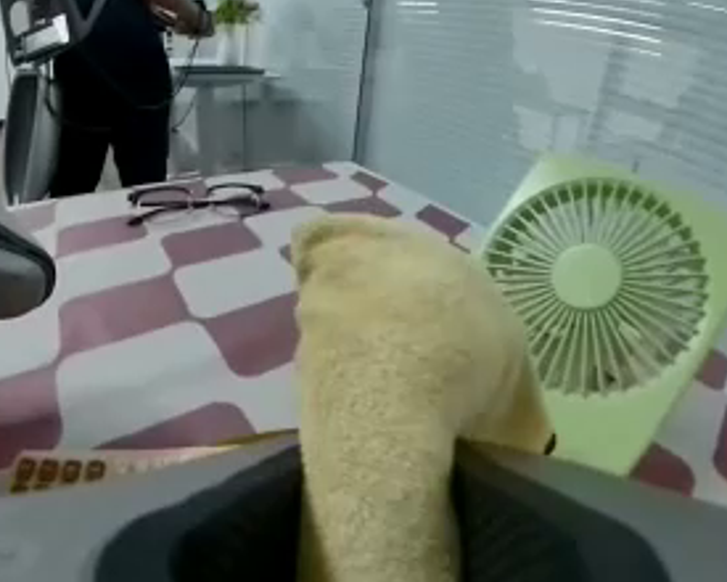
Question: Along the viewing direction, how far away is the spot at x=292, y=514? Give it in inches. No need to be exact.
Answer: 3 in

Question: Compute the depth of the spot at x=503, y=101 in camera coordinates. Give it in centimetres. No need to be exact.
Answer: 77 cm

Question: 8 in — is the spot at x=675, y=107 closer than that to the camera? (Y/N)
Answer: N

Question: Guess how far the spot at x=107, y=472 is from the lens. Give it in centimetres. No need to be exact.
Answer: 15 cm

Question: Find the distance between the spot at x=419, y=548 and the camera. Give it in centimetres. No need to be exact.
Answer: 8 cm

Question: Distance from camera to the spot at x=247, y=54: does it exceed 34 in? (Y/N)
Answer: Y

